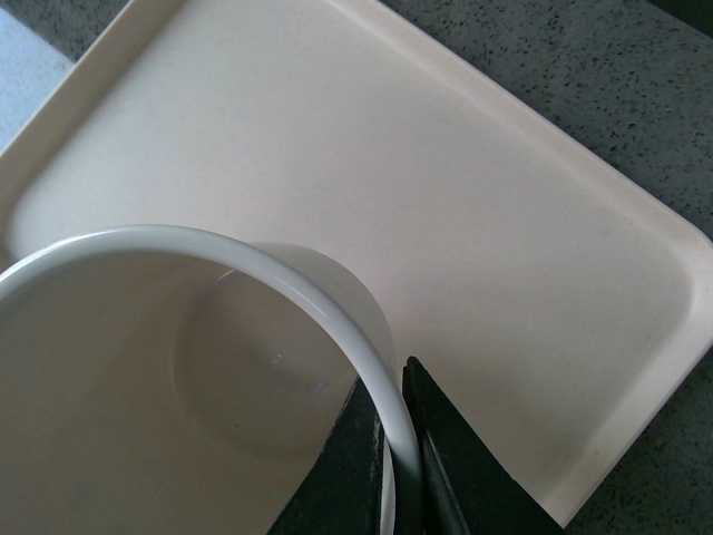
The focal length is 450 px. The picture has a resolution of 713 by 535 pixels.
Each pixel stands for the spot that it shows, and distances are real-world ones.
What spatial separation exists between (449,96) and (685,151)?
111mm

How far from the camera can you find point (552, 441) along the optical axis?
0.192 metres

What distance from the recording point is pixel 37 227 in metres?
0.221

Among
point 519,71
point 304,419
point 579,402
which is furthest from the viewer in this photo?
point 519,71

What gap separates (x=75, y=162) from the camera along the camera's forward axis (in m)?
0.224

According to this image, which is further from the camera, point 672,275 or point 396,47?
point 396,47

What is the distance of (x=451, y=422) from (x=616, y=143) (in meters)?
0.188

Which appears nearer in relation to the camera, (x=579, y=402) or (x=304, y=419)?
(x=304, y=419)

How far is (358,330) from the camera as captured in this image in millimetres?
73

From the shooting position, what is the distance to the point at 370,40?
22.0 centimetres

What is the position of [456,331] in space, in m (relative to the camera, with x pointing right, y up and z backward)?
(0.045, -0.027, -0.200)

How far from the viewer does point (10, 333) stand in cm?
8.7

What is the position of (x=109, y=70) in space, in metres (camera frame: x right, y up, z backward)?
(-0.127, 0.104, -0.226)

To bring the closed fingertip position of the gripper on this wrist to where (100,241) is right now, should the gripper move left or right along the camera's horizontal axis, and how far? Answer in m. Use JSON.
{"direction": "left", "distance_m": 0.051}

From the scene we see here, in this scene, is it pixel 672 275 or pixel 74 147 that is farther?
pixel 74 147

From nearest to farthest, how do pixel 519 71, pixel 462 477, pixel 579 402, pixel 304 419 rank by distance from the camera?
pixel 462 477
pixel 304 419
pixel 579 402
pixel 519 71

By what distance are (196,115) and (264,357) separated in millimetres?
131

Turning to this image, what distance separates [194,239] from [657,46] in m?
0.243

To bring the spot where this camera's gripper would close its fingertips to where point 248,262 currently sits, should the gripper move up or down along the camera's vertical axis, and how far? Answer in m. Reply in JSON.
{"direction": "up", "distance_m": 0.024}

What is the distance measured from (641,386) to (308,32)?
0.228 m

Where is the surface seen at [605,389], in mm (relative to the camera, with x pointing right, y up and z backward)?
(109, -51, -193)

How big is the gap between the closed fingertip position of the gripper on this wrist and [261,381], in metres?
0.085

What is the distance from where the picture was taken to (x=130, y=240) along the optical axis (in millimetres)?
73

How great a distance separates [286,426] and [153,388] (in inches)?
1.99

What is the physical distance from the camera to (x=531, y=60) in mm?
214

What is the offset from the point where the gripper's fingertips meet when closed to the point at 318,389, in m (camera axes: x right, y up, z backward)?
(-0.023, -0.023, -0.071)

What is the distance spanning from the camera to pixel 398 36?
8.49 inches
